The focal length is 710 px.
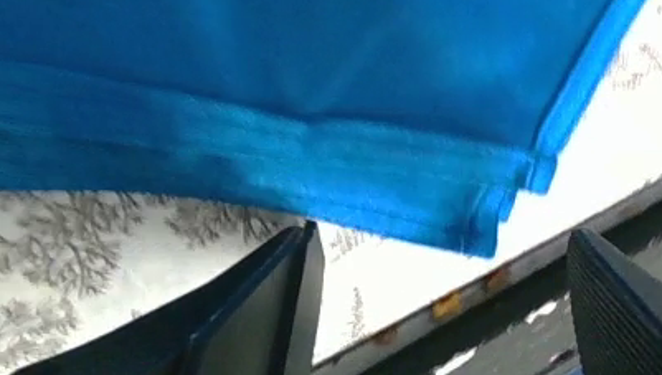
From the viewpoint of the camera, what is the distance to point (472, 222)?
0.536 feet

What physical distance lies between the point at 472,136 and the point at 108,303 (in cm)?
8.0

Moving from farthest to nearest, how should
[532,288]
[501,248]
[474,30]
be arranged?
[532,288]
[501,248]
[474,30]

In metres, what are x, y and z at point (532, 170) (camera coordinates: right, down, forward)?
(0.048, -0.004, 0.163)

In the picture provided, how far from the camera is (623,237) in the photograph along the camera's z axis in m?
0.234

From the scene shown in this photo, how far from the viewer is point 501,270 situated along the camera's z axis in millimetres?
209

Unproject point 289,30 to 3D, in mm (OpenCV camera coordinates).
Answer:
(-7, -27, 122)

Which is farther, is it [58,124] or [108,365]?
[58,124]

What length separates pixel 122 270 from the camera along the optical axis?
5.49 inches

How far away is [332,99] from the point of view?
0.443 ft

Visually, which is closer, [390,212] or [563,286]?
[390,212]

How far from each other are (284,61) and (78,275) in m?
0.053

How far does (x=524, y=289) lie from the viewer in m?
0.224

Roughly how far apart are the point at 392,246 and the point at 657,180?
0.108 meters

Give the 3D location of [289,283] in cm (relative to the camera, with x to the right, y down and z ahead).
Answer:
(-0.6, 1.6, 12.5)

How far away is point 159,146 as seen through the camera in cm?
12.3

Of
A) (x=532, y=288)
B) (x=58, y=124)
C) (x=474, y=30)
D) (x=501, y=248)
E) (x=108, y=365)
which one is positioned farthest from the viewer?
(x=532, y=288)

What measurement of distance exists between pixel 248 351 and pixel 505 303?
0.458 feet

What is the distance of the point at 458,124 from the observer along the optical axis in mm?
150

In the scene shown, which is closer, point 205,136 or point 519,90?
point 205,136

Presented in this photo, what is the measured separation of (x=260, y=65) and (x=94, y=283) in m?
0.051

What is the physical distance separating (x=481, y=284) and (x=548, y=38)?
0.088m

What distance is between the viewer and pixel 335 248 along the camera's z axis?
164mm
